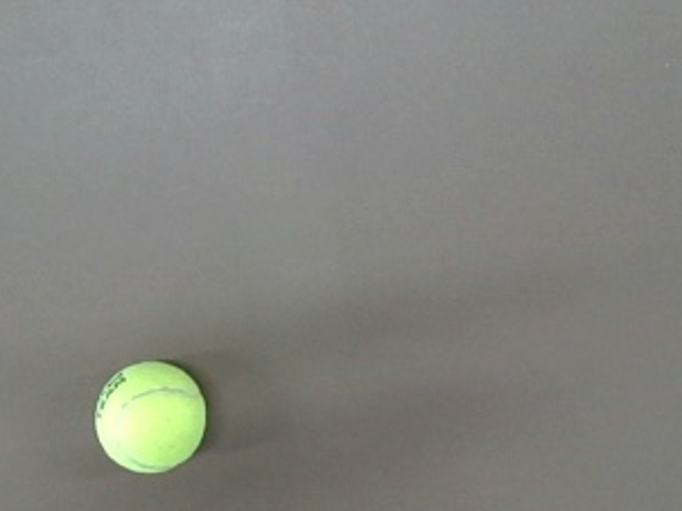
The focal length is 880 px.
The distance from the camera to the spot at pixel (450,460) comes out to 0.576 m.
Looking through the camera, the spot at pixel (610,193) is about 0.556 m away.
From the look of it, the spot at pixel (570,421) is 0.578 m from the camera.
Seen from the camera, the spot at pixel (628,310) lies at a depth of 0.569 m.
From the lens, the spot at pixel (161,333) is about 0.548 m away.
